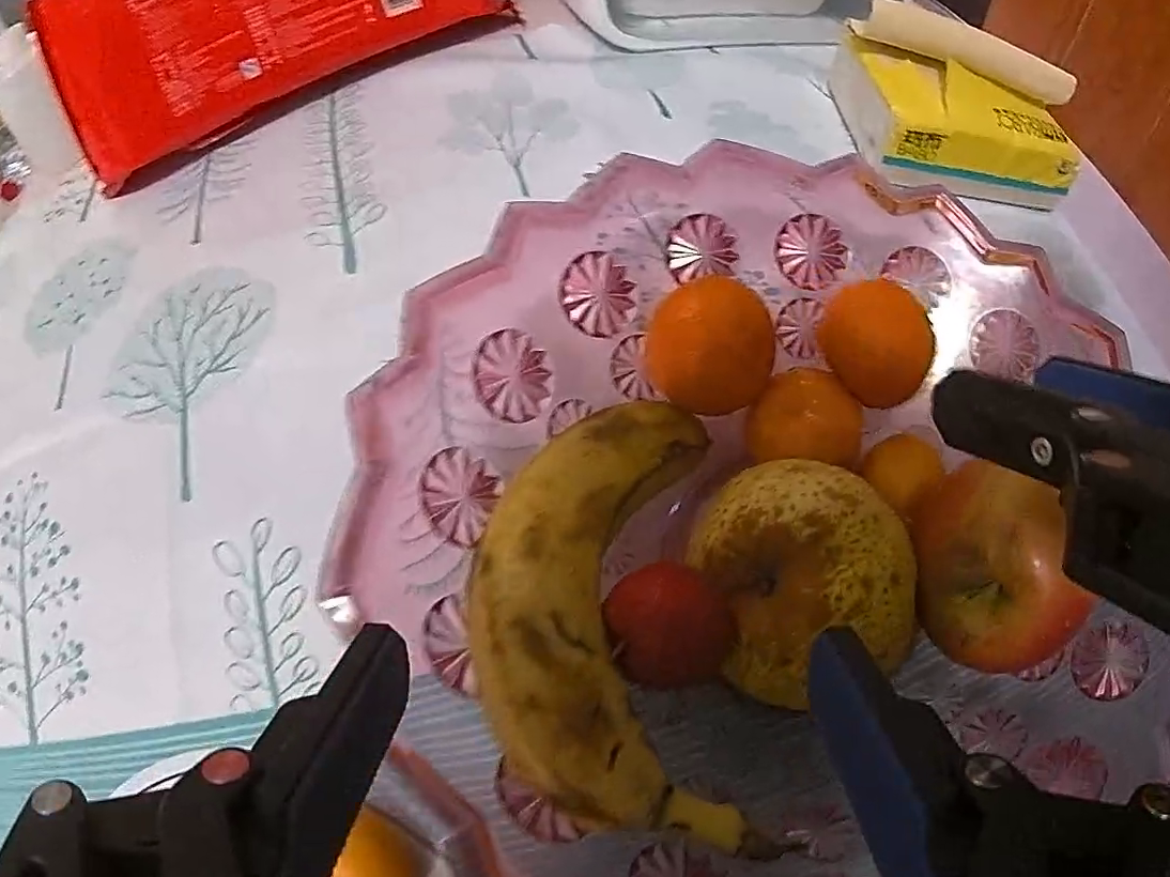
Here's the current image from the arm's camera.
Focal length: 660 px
1. If the image's left-right axis were reversed, which side of the small red fruit @ x=671, y=621 would the yellow tissue pack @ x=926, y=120 be on: left or right? Answer in JSON.
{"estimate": "left"}
2. With the gripper at the image centre, which of its sides is less likely to bump the red-yellow apple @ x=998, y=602, right or left? Answer in JSON.
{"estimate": "left"}
3. Which is safer from a crop that removes the top part of the photo, the yellow tissue pack or the red-yellow apple? Answer in JSON.
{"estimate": "the red-yellow apple"}
4. If the small red fruit @ x=671, y=621 were pushed directly away from the red-yellow apple, would it move to the right or left in the image? Answer in JSON.
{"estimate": "left"}
5. Would you need to subtract from the yellow tissue pack's x-coordinate to reach the centre's x? Answer in JSON.
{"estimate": "yes"}
6. A gripper starting at the camera moves straight at a fixed speed. Which of the yellow tissue pack or the red-yellow apple takes less time to reach? Answer in JSON.
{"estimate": "the red-yellow apple"}
